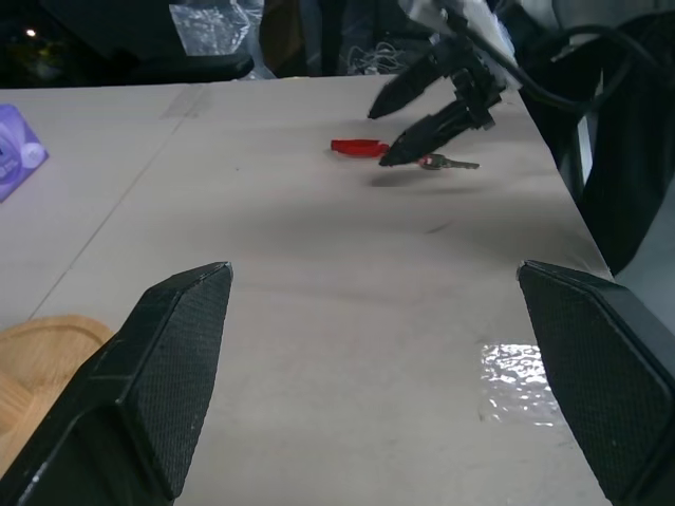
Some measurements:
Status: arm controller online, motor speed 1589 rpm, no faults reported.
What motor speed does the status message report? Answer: The reported motor speed is 1589 rpm.
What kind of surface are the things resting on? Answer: A pale, light-coloured tabletop
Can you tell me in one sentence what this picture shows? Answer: Two black gripper fingers frame a pale tabletop where another robotic gripper reaches toward a key and a red item, with a round wooden object and a purple package at the left edge.
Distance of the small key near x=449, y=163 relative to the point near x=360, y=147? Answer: approx. 0.084m
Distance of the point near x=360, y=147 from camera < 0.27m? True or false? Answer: false
